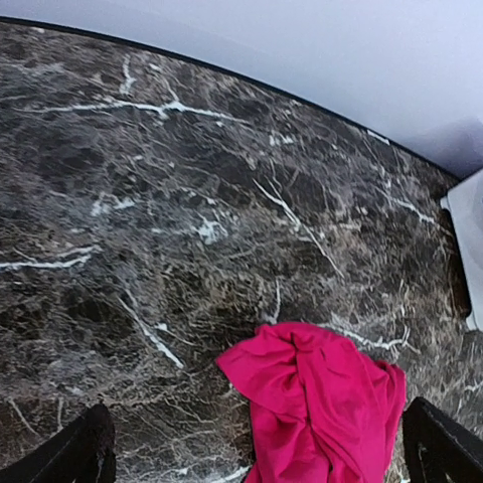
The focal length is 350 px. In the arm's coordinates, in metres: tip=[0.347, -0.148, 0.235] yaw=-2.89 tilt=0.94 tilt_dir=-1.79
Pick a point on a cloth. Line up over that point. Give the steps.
Cloth: pixel (326, 405)
Spot straight below the gripper: (124, 389)
Offset right in the picture ≈ 0.189 m
Offset up in the picture ≈ -0.017 m
Picture right, in the arm's axes = (cos(yaw), sin(yaw)) = (cos(-2.89), sin(-2.89)) = (-0.969, -0.249)
Picture up, in the arm's axes = (-sin(yaw), cos(yaw)) = (0.249, -0.969)
Move = offset right × picture right + offset up × picture up = 0.189 × (-0.969, -0.249) + (-0.017) × (0.249, -0.969) = (-0.187, -0.031) m
New position = tip + move = (0.347, -0.148) + (-0.187, -0.031) = (0.160, -0.179) m
Length of the move = √((-0.187)² + (-0.031)²) = 0.190 m
Lined up already (within 0.02 m)? 0.190 ≥ 0.02, so no
